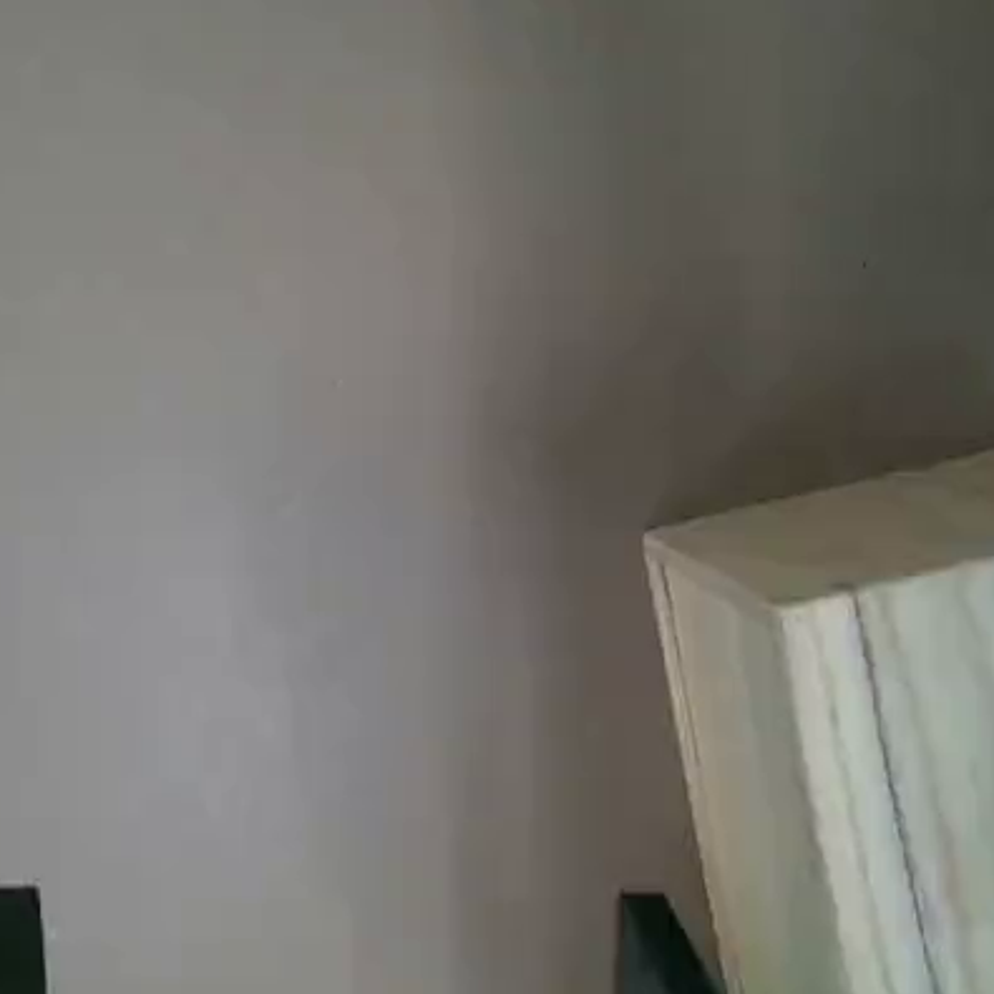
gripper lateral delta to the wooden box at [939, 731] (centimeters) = right 20.9
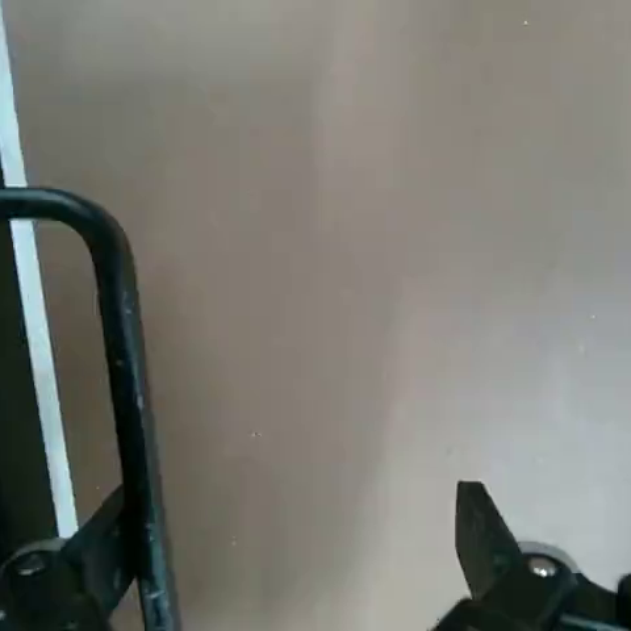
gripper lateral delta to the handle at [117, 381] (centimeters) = left 4.0
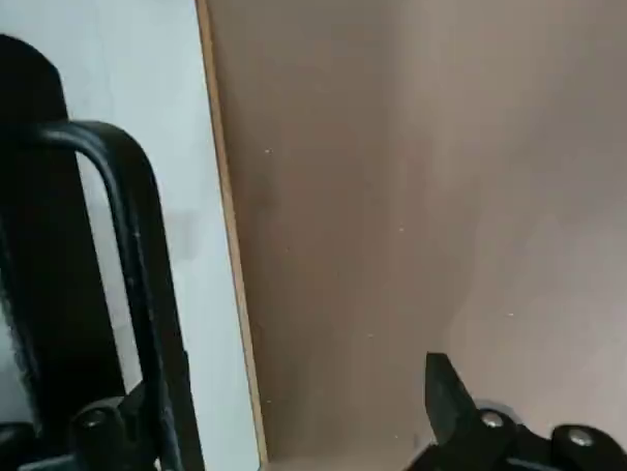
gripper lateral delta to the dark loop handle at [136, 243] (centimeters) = left 3.5
